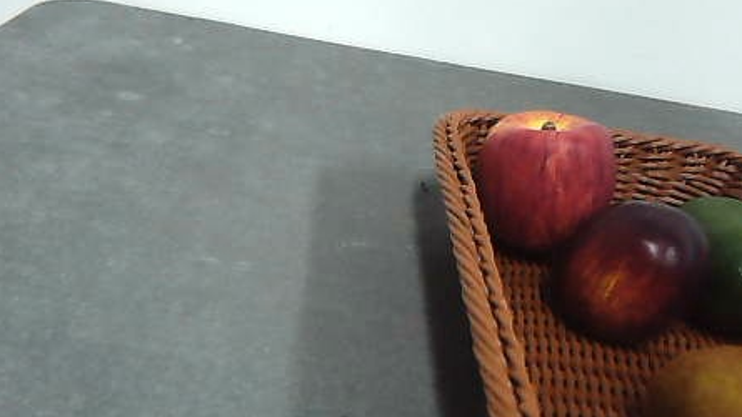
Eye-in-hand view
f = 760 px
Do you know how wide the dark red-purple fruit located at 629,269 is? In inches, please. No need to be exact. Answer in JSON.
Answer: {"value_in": 3}
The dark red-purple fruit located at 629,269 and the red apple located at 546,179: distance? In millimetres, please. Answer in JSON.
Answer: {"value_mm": 66}
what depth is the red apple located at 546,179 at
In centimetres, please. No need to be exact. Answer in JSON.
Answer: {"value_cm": 37}
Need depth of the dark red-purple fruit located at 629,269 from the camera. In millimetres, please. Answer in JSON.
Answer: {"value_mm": 322}
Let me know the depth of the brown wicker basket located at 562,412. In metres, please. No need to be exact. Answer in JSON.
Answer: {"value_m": 0.31}
